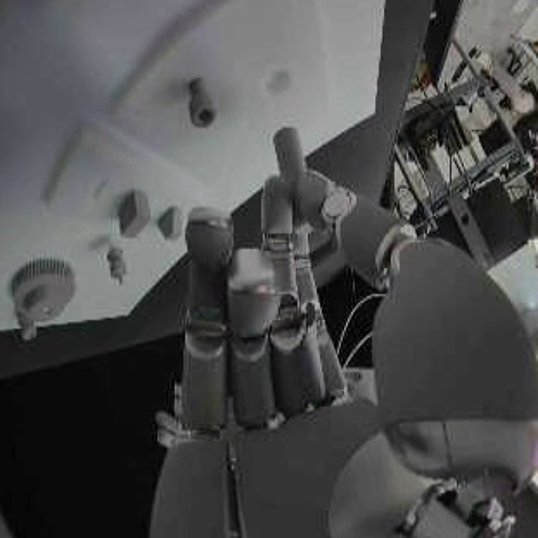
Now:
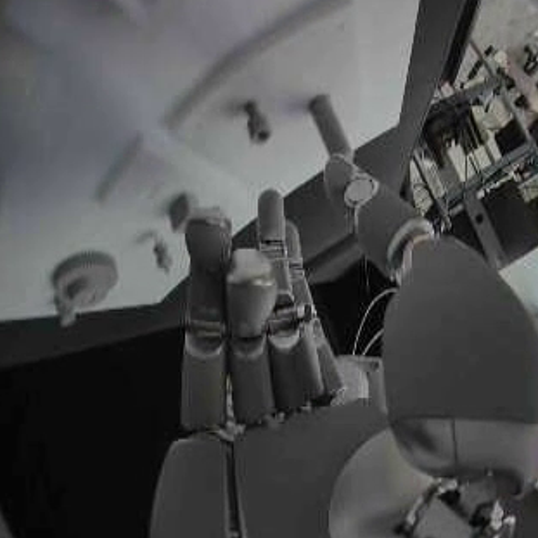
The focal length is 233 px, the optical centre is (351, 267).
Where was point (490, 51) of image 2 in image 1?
[474, 52]
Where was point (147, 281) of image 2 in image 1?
[105, 292]
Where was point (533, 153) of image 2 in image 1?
[518, 152]
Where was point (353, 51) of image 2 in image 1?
[313, 20]
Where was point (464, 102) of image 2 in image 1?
[448, 103]
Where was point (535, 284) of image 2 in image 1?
[522, 283]
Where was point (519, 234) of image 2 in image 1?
[505, 233]
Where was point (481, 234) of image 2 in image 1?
[467, 234]
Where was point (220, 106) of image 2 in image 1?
[163, 86]
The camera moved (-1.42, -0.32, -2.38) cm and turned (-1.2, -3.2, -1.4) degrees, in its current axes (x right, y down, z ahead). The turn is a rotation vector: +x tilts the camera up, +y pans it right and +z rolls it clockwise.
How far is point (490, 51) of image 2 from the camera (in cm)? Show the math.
In image 1: (474, 52)
Lens distortion: too large to triangulate
Estimated depth ≈ 137.4 cm
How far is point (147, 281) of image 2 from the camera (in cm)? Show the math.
In image 1: (105, 292)
Lens distortion: too large to triangulate
Estimated depth ≈ 21.2 cm
